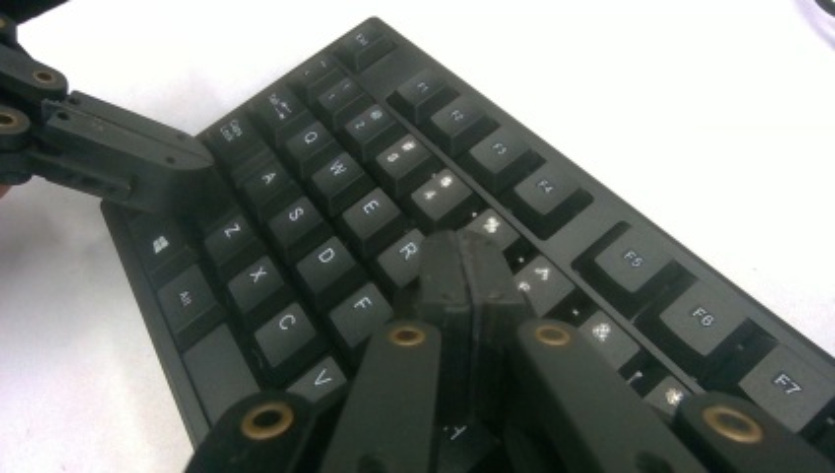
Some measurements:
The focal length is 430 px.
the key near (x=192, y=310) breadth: 0.6in.
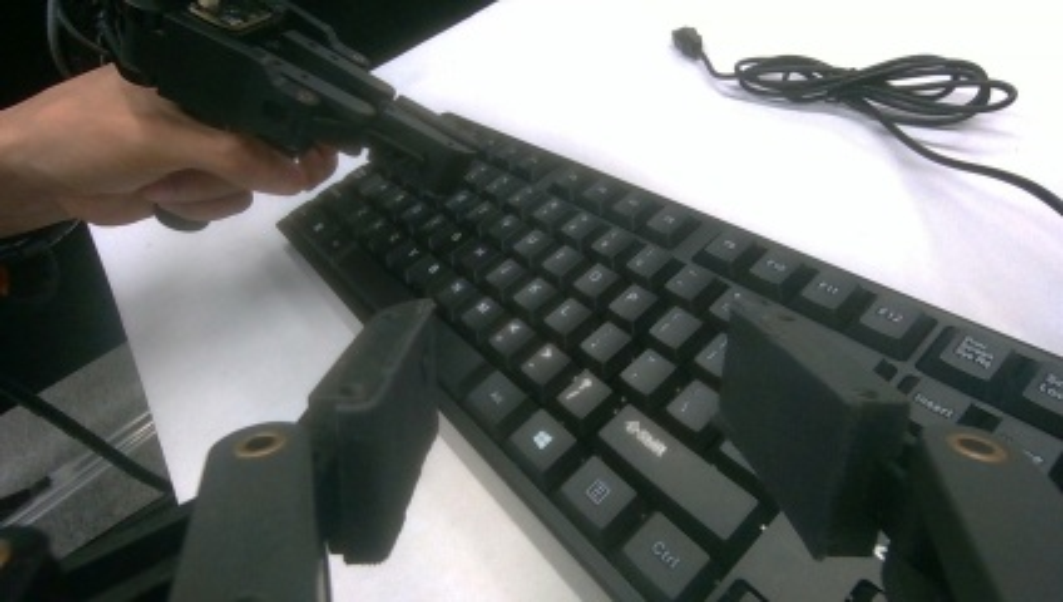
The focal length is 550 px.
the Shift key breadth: 0.6in.
